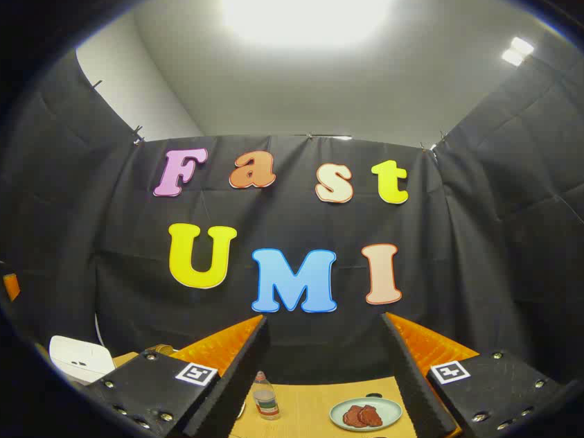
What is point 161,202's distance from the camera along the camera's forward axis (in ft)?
3.475

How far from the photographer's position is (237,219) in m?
1.031

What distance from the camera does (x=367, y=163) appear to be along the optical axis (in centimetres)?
118.2

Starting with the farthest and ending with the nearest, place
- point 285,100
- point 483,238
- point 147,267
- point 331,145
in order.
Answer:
point 285,100, point 331,145, point 147,267, point 483,238

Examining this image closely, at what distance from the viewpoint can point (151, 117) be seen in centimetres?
229.7

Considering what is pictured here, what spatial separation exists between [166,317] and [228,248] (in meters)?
0.506

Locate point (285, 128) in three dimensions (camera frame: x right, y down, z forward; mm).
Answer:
(-139, -1522, 3100)

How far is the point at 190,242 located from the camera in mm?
973

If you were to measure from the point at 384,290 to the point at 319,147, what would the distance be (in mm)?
924

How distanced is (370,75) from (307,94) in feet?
2.707

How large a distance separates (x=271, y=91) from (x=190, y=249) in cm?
243.0

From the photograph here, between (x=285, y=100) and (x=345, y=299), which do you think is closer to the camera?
(x=345, y=299)

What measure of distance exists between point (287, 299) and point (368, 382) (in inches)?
20.61

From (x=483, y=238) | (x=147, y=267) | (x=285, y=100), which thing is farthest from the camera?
(x=285, y=100)

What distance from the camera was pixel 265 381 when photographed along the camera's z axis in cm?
41.8

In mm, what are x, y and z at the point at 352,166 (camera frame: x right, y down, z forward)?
(329, -329, 1172)

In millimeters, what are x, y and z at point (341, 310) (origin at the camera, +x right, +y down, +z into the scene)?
(197, 441, 859)

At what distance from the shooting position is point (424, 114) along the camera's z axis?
208.3cm

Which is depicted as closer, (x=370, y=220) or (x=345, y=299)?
(x=345, y=299)

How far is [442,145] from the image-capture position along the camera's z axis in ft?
3.732

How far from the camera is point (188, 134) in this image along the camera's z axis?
127.86 inches

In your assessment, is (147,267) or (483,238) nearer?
(483,238)

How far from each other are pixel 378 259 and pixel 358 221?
0.745 feet
